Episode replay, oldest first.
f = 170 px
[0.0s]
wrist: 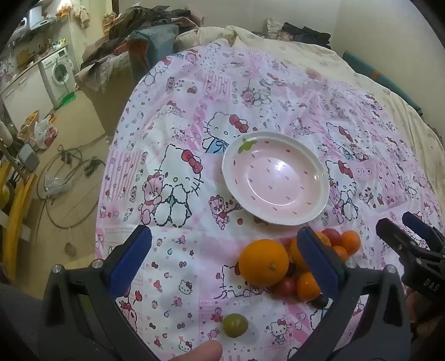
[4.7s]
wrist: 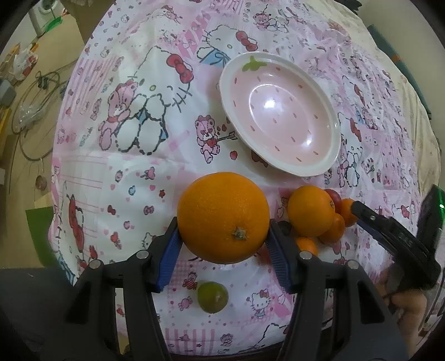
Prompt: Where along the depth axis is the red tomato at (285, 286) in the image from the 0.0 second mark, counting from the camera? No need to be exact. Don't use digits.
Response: one hundred seventy-six millimetres

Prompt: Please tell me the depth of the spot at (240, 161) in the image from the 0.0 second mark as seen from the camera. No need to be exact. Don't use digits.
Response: three hundred six millimetres

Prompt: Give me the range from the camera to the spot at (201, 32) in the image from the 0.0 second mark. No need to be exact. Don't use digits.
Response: six hundred twenty-four millimetres

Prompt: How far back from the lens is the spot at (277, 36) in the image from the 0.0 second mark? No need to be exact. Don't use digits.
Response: one thousand twenty-nine millimetres

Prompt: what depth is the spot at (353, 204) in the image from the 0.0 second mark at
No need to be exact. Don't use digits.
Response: two hundred sixty-eight millimetres

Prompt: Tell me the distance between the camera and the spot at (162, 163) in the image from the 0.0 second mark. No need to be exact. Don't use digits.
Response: two hundred sixty-six millimetres

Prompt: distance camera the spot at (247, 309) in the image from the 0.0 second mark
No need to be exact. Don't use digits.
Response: one hundred sixty-seven millimetres

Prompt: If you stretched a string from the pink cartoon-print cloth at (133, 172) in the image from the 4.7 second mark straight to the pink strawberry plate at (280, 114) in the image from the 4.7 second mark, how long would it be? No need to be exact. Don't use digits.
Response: two hundred three millimetres

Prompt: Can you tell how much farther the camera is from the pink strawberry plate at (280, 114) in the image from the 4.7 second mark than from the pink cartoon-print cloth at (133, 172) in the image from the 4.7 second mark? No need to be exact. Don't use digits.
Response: eighty-seven millimetres

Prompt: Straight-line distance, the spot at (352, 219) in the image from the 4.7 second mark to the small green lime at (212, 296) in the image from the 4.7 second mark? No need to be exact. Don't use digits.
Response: two hundred nine millimetres

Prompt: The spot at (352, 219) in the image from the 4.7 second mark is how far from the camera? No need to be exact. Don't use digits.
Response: one hundred ninety millimetres

